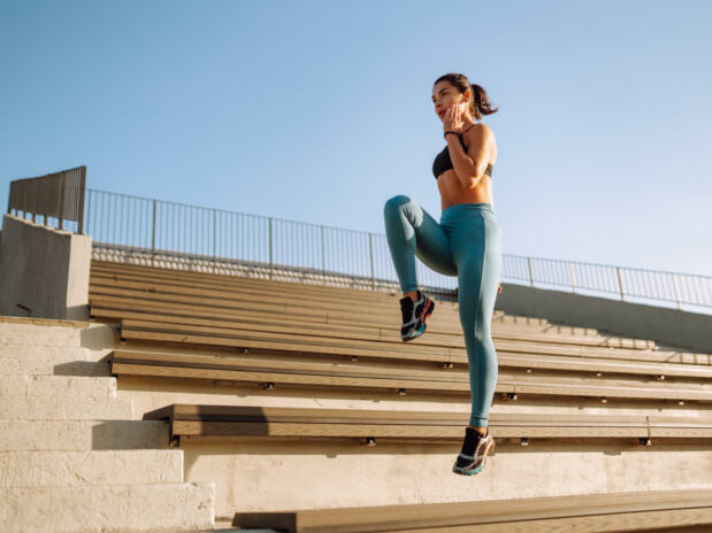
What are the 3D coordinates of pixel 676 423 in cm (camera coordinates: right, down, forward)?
(184, 90, 363)

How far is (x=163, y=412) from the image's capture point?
253 centimetres

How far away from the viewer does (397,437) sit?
2754 millimetres

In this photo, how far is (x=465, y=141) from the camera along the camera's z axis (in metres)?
2.41

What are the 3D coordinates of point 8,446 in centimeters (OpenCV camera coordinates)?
(-127, 66, 234)

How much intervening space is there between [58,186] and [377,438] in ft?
16.1

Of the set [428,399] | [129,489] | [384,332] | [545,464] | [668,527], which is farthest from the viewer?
[384,332]

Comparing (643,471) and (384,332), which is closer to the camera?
(643,471)

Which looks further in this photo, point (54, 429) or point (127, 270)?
point (127, 270)

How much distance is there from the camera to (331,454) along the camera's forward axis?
2.75 m

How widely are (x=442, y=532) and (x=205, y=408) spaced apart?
116 cm

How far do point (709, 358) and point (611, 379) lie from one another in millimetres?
2561

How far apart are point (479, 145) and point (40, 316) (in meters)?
4.43

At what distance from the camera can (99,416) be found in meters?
2.74

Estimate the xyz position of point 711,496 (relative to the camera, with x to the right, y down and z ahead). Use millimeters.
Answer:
(1408, 913, 2503)

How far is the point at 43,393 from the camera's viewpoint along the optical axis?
9.14ft

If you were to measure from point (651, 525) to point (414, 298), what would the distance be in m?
1.13

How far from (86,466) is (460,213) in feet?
5.16

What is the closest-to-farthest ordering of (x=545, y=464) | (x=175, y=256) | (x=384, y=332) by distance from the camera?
(x=545, y=464)
(x=384, y=332)
(x=175, y=256)

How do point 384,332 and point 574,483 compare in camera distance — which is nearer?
point 574,483

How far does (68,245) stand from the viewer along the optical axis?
16.1ft

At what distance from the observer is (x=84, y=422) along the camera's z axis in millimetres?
2466

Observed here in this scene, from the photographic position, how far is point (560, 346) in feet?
20.4
